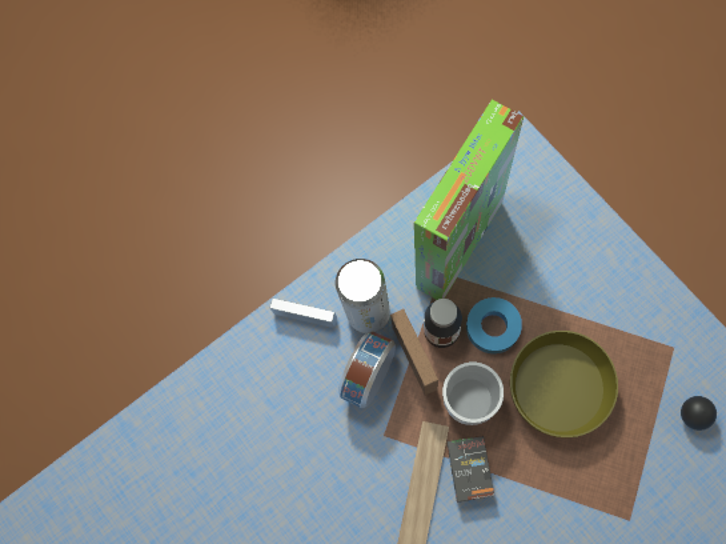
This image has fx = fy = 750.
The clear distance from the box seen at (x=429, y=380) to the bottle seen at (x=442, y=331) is 1.4cm.
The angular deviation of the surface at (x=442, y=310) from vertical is 90°.
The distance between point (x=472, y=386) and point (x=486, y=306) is 9.8cm.
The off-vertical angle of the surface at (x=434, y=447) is 90°.
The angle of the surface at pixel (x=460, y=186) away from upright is 90°.
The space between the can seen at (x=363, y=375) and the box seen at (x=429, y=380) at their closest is 0.8cm.
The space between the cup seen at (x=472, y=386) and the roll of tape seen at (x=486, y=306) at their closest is 3.0cm.
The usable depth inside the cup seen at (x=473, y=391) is 5.9cm.
